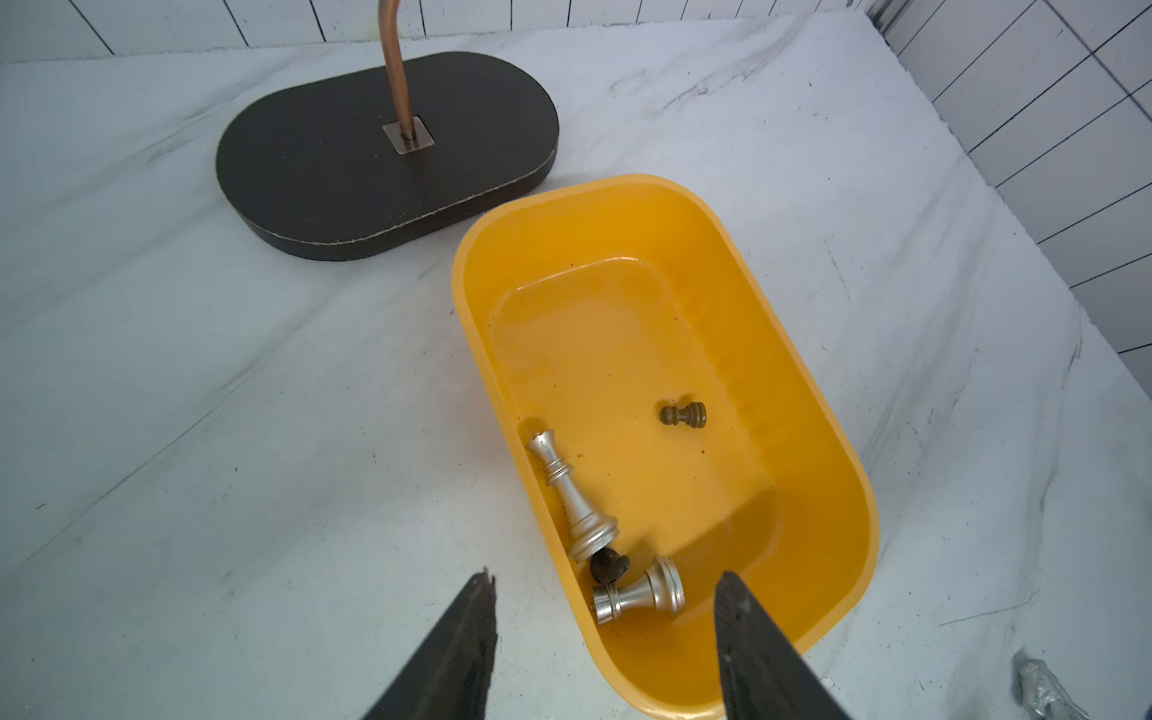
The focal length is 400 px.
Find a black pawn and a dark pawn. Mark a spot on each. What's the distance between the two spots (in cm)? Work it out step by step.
Black pawn: pixel (609, 563), depth: about 20.9 cm
Dark pawn: pixel (681, 416), depth: about 25.6 cm
Offset across the image: about 8.1 cm
Depth offset = 25.6 - 20.9 = 4.7 cm
Straight-line distance = sqrt(offset across the image^2 + depth offset^2) = sqrt(8.1^2 + 4.7^2) = 9.4 cm
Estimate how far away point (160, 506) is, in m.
0.190
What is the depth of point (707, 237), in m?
0.250
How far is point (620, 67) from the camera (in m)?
0.363
